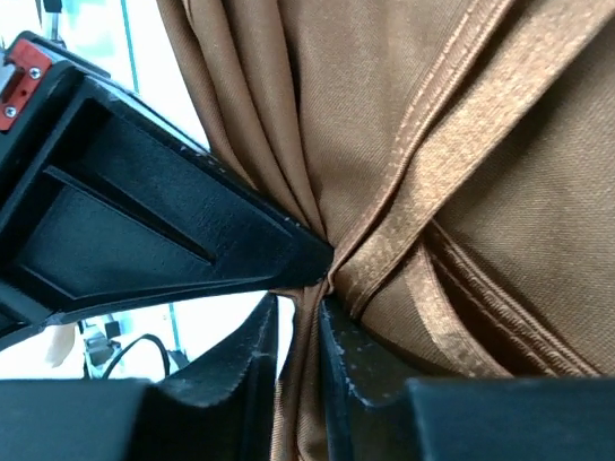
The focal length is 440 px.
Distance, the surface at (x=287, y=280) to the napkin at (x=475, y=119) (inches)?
Approximately 2.7 in
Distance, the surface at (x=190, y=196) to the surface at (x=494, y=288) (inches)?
Approximately 3.2 in
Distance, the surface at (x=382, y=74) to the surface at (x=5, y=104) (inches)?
Approximately 3.3 in
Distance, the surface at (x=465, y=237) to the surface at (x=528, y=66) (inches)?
Approximately 1.4 in
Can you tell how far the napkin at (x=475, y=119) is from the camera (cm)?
Approximately 8.4 cm
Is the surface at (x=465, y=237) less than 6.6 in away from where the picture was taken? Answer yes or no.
Yes
